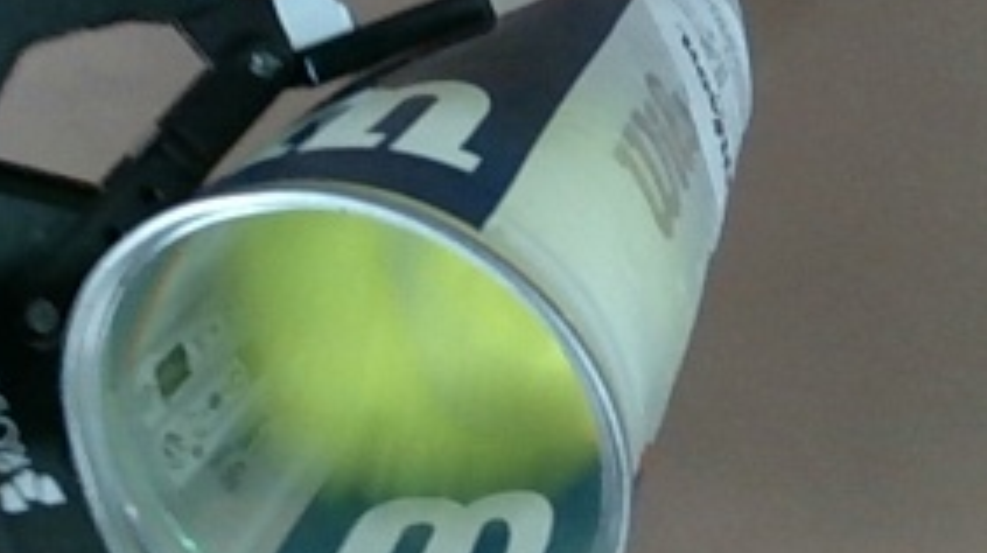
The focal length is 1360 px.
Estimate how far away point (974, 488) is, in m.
0.35
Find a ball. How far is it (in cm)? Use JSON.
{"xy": [376, 334], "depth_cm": 24.5}
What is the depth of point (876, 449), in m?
0.36
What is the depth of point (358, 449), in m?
0.24
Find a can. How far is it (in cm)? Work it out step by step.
Pixel: (572, 190)
Edges: (155, 219), (675, 374)
Size in pixels = √((675 - 155)² + (374 - 219)²) = 543 px
Actual size ≈ 8.1 cm
Distance = focal length × actual size / size in pixels = 1360 × 8.1 / 543 = 20.3 cm
